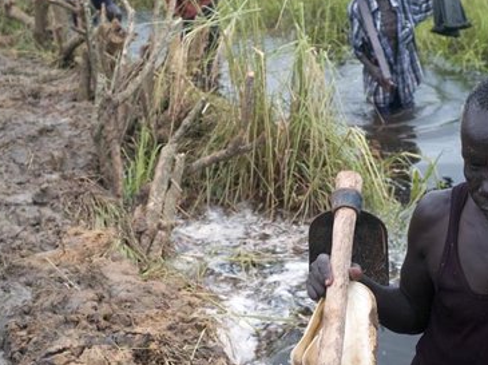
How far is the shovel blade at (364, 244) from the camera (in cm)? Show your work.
Edges: (307, 247), (388, 247)
True size ≈ 20.2 cm
Apparent size = 388 − 307 = 81 px
Focal length ≈ 920 px
Depth = focal length × true size ÷ apparent size = 920 × 20.2 ÷ 81 = 229.4 cm
